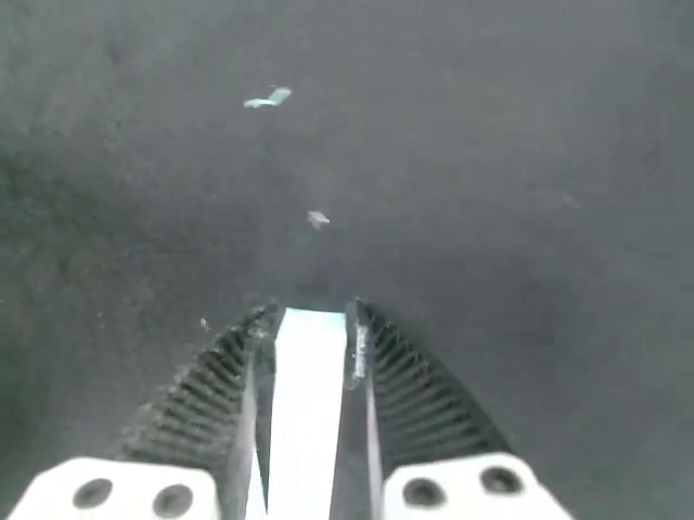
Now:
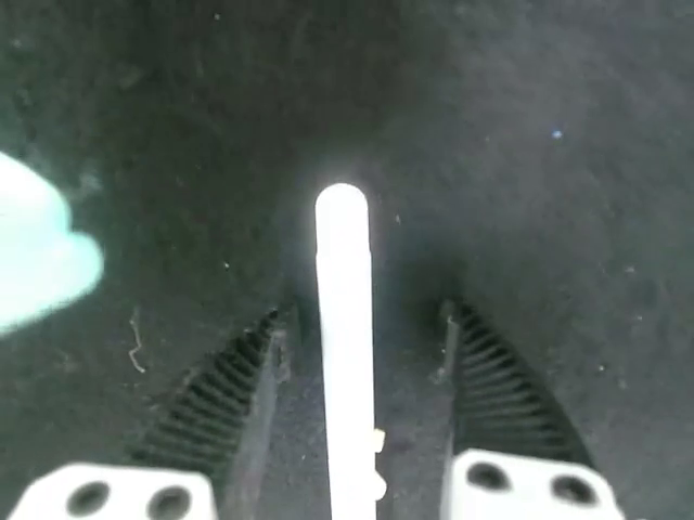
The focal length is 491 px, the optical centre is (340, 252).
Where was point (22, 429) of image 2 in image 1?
out of view
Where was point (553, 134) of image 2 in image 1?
hidden
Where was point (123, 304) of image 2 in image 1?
out of view
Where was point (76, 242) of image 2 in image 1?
out of view
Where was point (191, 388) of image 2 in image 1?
on the gripper
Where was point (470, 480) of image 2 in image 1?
on the gripper
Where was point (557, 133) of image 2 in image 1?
hidden
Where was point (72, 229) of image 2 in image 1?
out of view
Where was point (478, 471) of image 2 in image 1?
on the gripper
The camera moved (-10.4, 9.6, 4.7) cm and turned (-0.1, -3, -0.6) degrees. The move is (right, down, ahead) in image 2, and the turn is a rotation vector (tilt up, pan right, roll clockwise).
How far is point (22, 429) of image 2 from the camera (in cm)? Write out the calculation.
In image 1: out of view, so can't triangulate
Estimated depth ≈ 13.6 cm
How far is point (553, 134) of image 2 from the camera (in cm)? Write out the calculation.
In image 1: hidden, so can't triangulate
Estimated depth ≈ 10.9 cm
